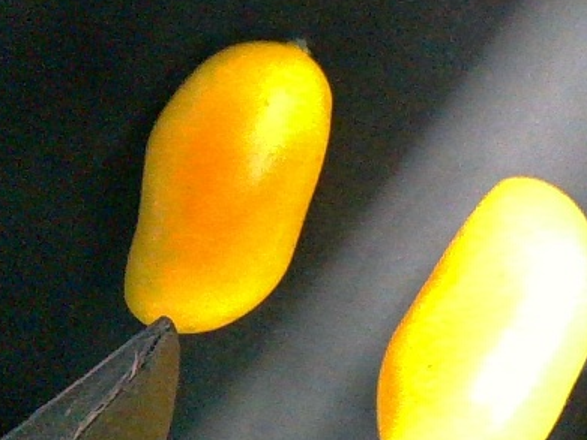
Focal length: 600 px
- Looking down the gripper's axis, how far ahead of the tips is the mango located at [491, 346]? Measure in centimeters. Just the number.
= 6.4
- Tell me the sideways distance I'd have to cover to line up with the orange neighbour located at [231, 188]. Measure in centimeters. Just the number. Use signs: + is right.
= -5.7
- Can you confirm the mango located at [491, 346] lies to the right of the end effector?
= Yes.
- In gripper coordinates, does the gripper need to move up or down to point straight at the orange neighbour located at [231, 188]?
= down
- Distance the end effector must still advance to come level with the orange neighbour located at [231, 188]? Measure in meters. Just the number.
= 0.105
